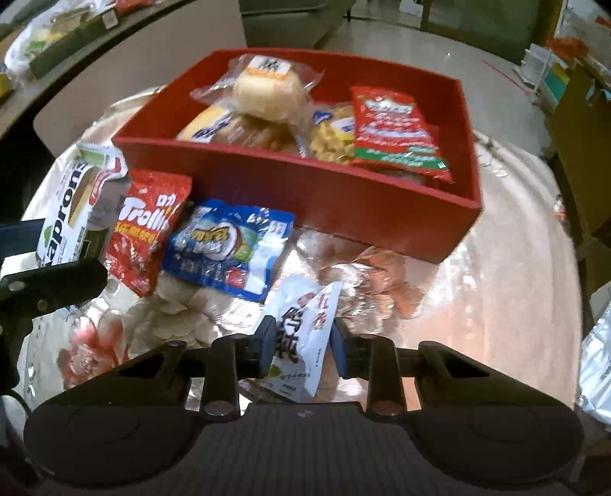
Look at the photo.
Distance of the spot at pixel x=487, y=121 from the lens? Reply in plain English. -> 70.8 cm or so.
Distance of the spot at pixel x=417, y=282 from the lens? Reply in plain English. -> 19.3 cm or so.
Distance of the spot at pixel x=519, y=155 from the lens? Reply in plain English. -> 26.0 cm or so.
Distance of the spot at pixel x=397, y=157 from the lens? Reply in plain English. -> 15.9 cm or so.
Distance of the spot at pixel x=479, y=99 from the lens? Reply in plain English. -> 77.6 cm or so.
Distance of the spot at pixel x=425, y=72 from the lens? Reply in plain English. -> 22.3 cm or so.
